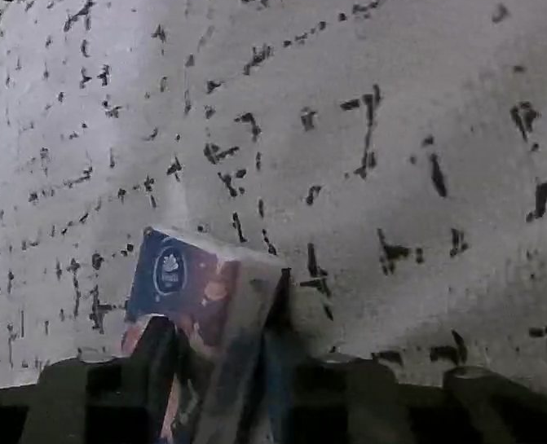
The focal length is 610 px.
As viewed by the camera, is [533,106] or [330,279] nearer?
[533,106]

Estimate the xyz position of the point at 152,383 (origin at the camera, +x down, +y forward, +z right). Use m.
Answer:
(0.027, 0.098, -0.020)

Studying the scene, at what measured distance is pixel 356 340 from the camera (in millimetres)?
124

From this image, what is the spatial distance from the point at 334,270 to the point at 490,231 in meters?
0.04

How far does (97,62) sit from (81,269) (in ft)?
0.30

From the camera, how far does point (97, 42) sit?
255 mm

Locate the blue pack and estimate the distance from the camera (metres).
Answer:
[196,301], 0.131 metres

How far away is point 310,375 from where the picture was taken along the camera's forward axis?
9.9cm

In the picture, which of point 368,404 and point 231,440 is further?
point 231,440

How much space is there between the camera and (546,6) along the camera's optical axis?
0.10 meters

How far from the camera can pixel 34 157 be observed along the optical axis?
0.29 m

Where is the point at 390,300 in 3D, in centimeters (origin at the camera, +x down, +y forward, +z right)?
(1.6, 11.9, 2.3)

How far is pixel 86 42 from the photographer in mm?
264

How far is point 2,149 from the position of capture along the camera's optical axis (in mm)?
334

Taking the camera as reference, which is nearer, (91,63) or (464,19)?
(464,19)

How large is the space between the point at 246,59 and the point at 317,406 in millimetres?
110

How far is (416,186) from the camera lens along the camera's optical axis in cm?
11.9

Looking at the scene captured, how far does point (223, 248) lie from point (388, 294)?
39 mm
